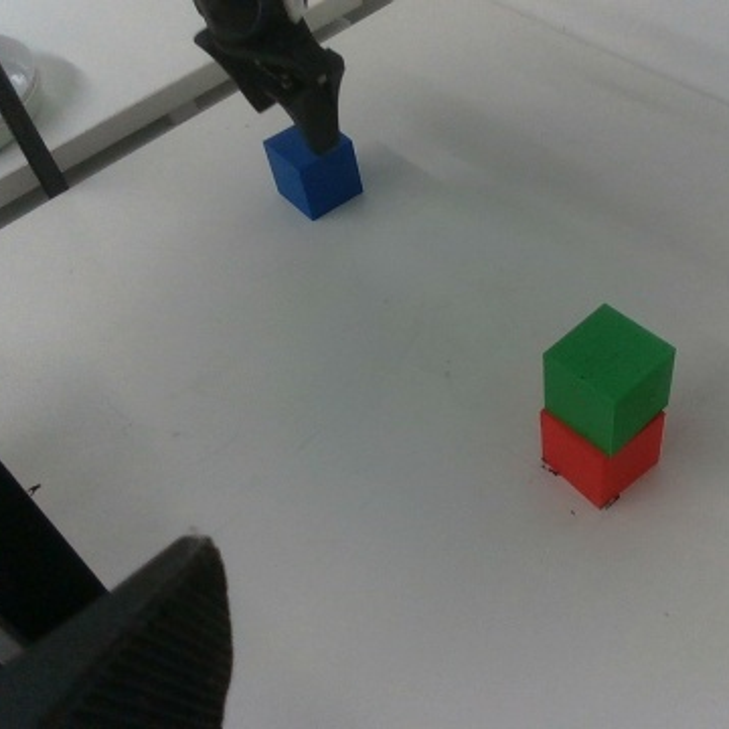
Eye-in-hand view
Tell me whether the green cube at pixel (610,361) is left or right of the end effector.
right
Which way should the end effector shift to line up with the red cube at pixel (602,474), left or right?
right
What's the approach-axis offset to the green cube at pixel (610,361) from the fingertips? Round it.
0.34 m
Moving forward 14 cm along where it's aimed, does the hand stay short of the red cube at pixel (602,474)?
yep
